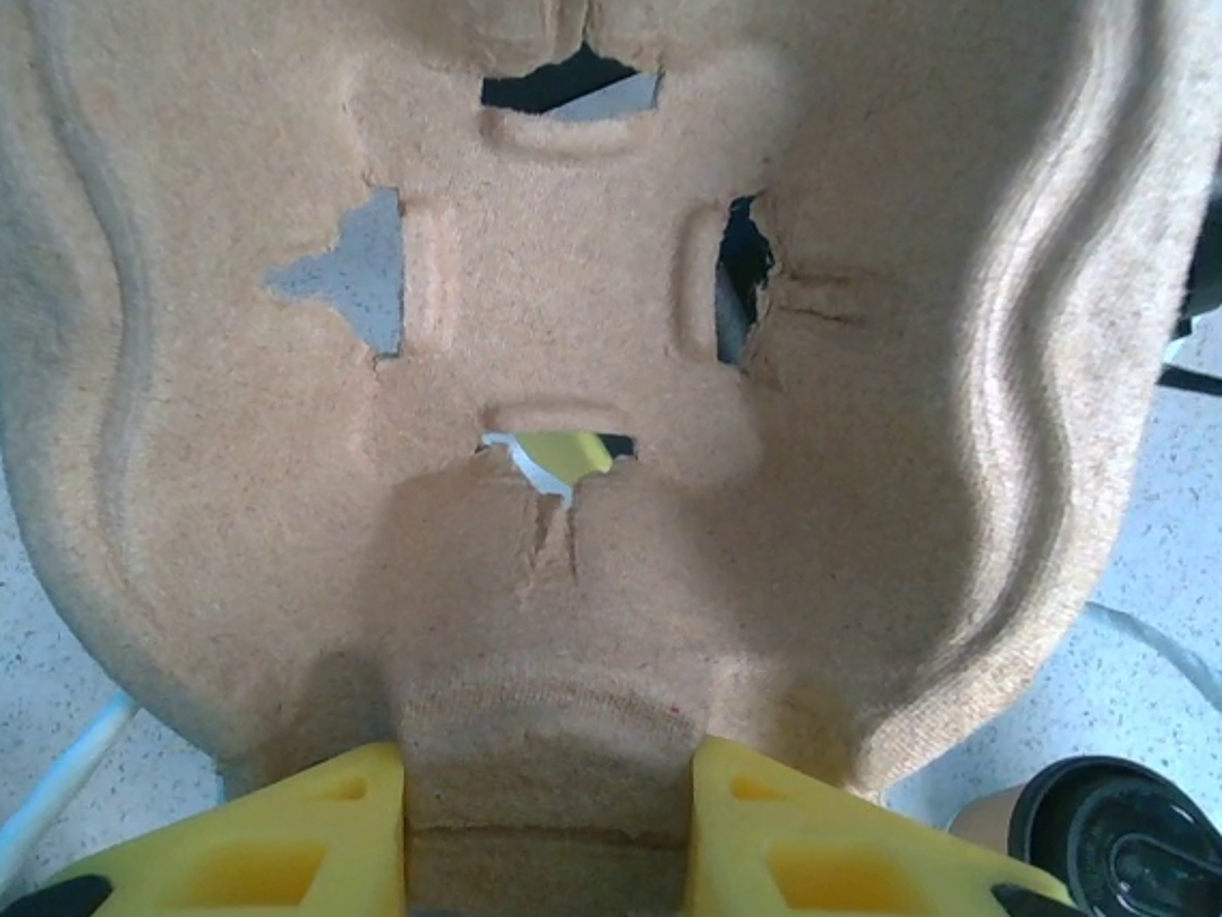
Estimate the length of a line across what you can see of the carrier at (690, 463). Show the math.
True size ≈ 10.3 cm
Edge pixels: (7, 463), (1132, 463)
Apparent size = 1132 - 7 = 1125 px
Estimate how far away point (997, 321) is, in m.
0.07
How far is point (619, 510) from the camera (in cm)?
10.6
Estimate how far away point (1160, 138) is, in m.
0.07
